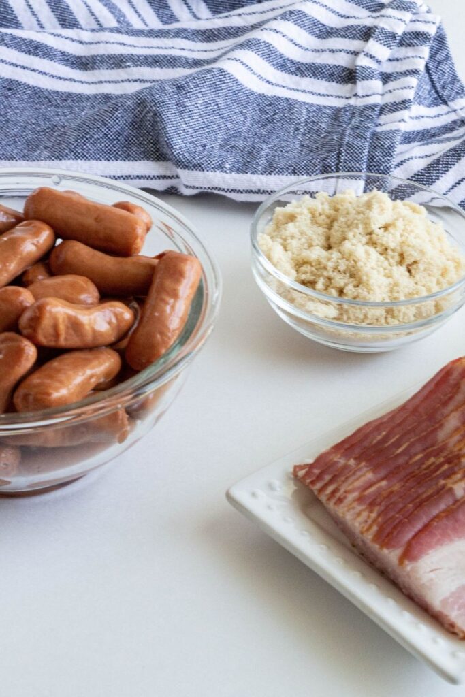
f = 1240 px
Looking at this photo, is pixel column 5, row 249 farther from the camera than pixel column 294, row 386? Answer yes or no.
No

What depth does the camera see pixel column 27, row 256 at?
0.485 m

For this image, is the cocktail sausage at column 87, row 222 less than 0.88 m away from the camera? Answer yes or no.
Yes

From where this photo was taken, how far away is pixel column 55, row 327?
0.448 m

